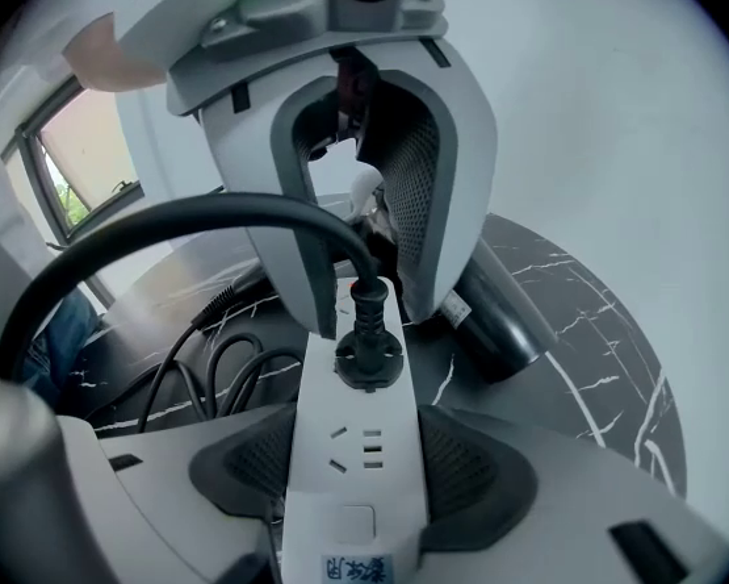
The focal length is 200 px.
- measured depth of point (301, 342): 0.139 m
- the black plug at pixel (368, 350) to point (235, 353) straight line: 0.119 m
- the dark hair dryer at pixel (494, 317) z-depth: 0.094 m
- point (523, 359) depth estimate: 0.079 m
